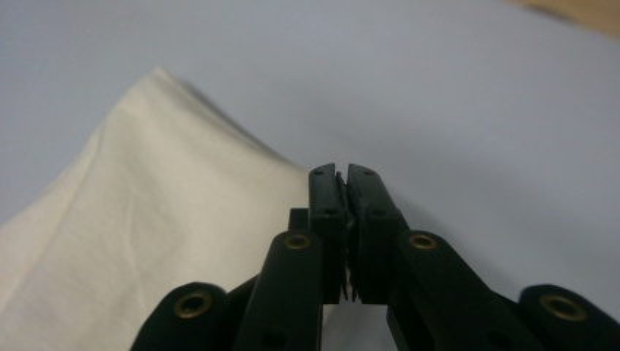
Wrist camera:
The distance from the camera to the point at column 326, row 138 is 15.1 cm.
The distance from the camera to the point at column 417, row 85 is 16.2 cm.
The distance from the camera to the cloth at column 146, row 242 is 13.5 cm.
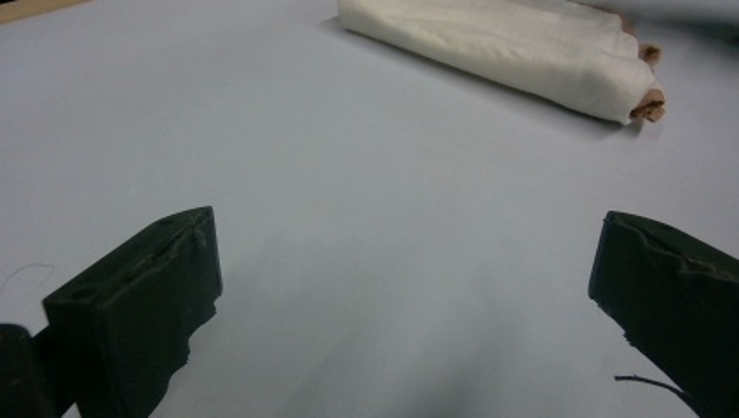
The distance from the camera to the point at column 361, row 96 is 23.4 cm.
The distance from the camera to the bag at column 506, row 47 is 24.0 cm.
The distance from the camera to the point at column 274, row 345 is 13.2 cm.
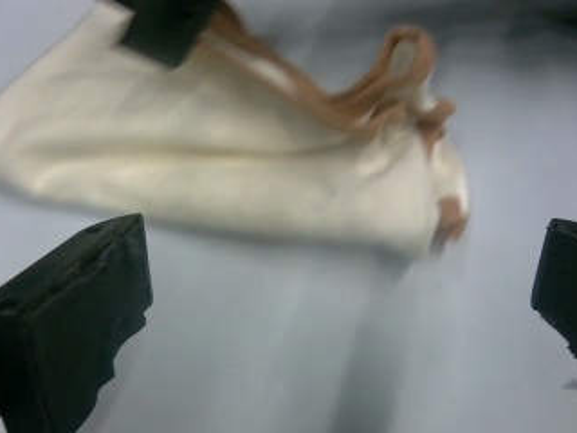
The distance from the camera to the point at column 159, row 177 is 18.2 cm.
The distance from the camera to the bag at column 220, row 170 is 17.9 cm.
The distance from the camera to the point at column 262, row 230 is 17.2 cm.
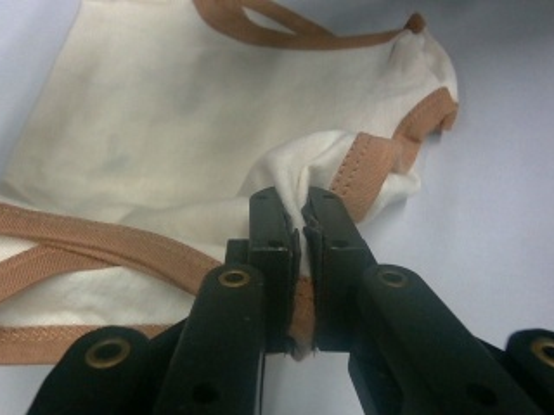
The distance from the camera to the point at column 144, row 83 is 22.4 cm.
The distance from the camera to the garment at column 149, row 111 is 21.4 cm.
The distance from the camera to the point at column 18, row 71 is 25.3 cm.
